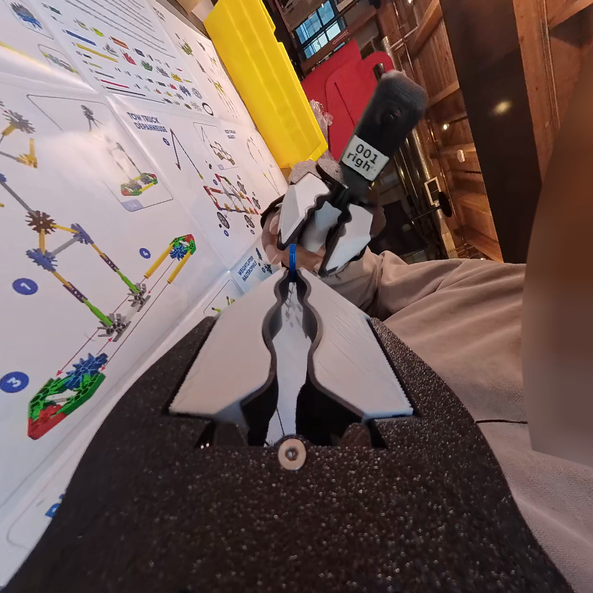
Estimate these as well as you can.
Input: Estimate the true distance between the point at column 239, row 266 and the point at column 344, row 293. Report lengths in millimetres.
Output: Approx. 245mm
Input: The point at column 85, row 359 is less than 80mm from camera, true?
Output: No
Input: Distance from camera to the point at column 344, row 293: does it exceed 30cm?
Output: Yes
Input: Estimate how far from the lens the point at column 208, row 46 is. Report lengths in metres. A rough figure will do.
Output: Approx. 0.42m
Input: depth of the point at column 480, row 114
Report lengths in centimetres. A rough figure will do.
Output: Approx. 331cm
